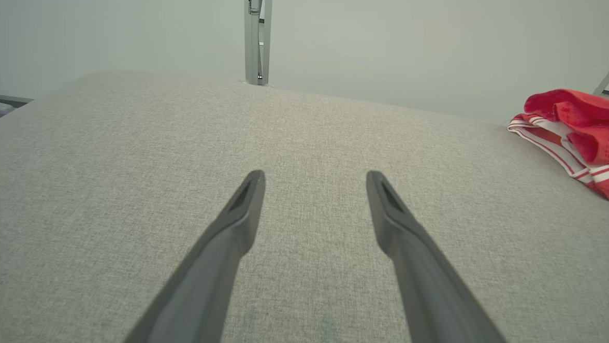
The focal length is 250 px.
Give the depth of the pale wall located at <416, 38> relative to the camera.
57.4 centimeters
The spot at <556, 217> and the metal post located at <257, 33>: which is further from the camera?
the metal post located at <257, 33>
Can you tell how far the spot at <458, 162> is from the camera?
28.5 centimeters
